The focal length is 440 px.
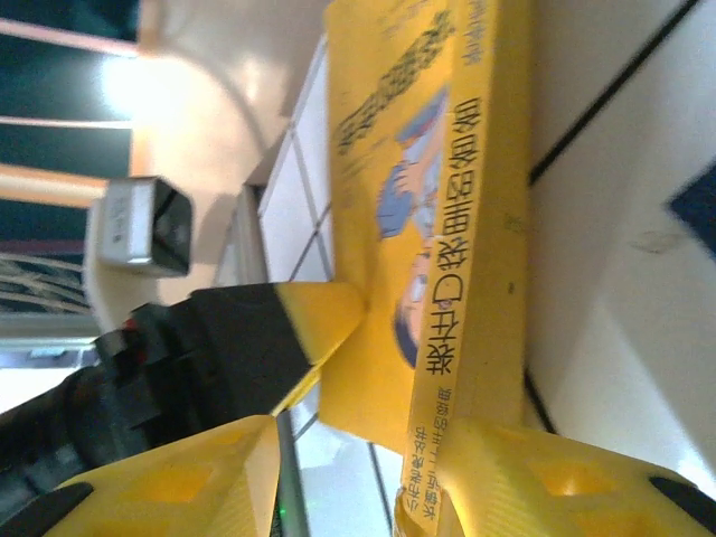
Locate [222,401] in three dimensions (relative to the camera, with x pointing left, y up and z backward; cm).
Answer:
(5.1, -4.8, -16.7)

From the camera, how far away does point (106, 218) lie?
20.7 centimetres

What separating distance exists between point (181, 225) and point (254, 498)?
179 mm

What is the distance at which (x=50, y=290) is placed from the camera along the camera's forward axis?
21.43 inches

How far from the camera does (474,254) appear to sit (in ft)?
0.36

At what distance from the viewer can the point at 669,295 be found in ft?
0.31

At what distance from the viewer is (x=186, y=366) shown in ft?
0.56

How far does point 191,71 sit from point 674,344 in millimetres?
388

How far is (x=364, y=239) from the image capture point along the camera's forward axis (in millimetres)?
194

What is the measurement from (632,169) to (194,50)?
35.4 centimetres

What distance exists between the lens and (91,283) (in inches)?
7.99

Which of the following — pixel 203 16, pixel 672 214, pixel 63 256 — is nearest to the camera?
pixel 672 214

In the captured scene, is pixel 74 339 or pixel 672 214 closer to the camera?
pixel 672 214

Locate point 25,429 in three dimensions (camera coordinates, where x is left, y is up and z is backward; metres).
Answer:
(0.142, -0.066, -0.187)

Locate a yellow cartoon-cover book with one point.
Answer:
[470, 224]

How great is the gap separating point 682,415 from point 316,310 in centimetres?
13.1

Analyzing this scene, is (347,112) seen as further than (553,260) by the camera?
Yes

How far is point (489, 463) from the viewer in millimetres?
69
